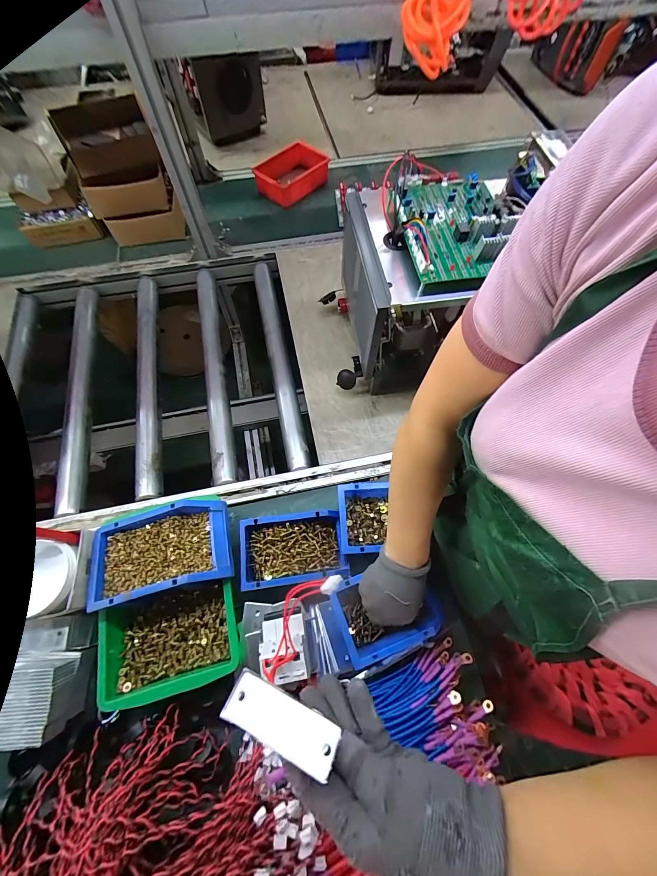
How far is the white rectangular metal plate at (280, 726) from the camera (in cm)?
22.7
